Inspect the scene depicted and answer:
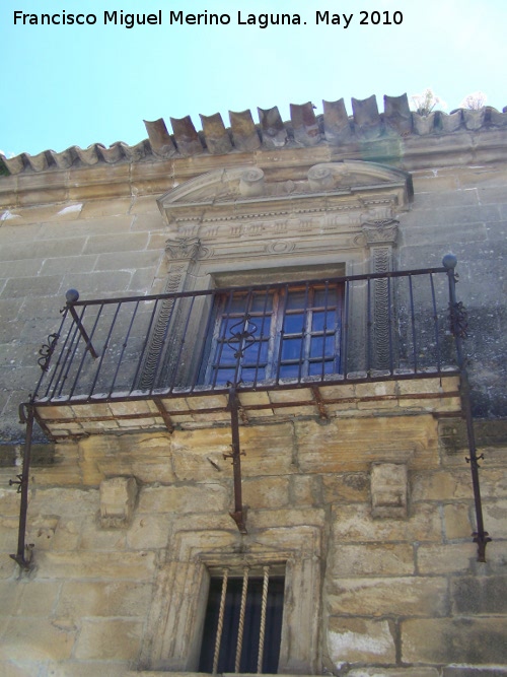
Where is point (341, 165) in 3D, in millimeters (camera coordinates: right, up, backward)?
(792, 1557, -7801)

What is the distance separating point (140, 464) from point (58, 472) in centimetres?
59

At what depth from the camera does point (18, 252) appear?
812cm

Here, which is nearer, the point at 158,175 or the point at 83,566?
the point at 83,566

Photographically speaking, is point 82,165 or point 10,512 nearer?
point 10,512

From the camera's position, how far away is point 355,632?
15.0 feet

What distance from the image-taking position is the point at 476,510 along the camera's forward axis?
4.80m

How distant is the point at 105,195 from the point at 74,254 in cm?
90

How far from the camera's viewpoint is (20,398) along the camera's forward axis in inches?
259

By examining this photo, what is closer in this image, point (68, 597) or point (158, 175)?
point (68, 597)

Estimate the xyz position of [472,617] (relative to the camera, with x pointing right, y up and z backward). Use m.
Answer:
(1.14, -1.45, -4.50)

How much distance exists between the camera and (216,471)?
553cm

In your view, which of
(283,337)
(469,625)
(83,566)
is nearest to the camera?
(469,625)

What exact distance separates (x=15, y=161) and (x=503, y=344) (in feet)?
17.3

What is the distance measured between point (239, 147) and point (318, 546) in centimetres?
448

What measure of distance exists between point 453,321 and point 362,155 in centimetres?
310

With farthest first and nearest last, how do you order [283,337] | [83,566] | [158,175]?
[158,175] > [283,337] > [83,566]

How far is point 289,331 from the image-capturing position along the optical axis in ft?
22.1

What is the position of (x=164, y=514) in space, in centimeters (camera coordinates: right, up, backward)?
(-56, -110, -543)

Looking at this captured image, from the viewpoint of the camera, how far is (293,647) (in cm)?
456

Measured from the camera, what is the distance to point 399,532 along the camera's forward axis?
4.98m

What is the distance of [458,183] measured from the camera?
7.62m

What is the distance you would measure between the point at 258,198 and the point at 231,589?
12.6 feet
